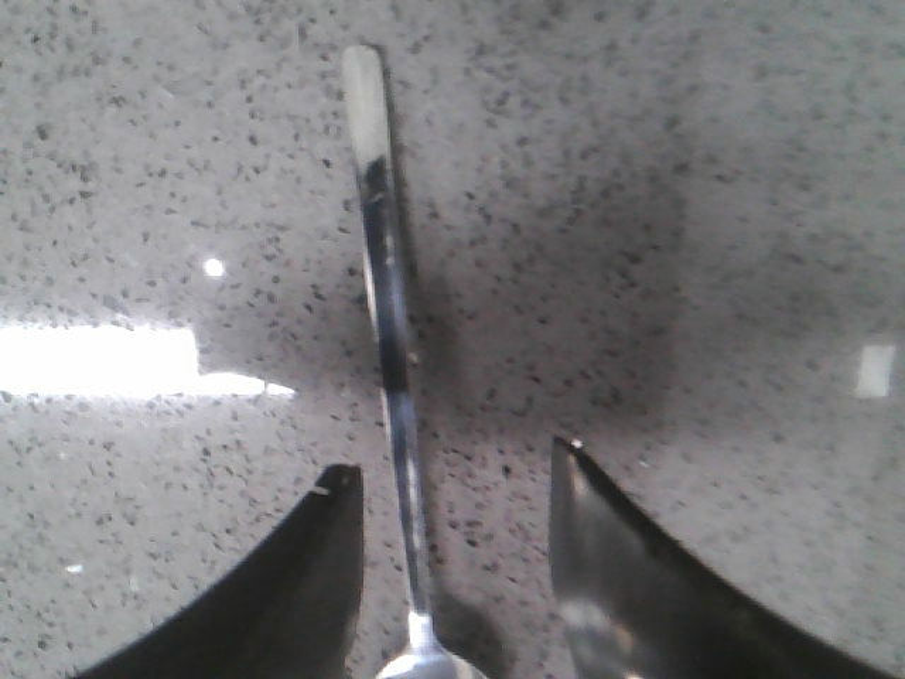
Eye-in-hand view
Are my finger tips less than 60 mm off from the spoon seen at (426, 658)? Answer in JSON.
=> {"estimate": false}
